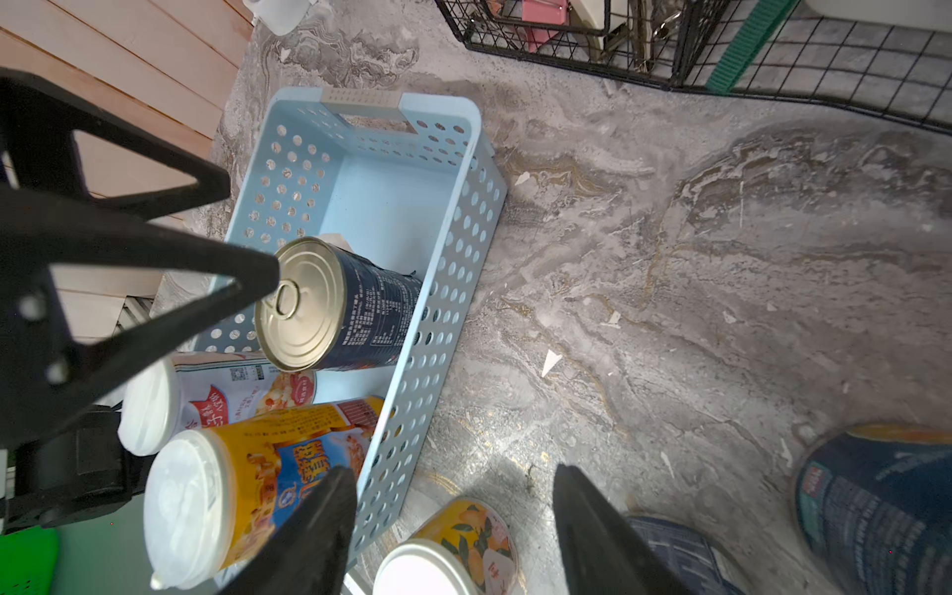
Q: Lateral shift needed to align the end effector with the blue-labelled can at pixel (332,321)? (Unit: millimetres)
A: left 69 mm
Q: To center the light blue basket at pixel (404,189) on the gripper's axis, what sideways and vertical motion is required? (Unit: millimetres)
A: left 52 mm, up 30 mm
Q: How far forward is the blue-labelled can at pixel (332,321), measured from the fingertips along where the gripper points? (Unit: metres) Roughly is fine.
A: about 0.09 m
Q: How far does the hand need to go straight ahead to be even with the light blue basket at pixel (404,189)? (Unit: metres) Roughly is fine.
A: about 0.26 m
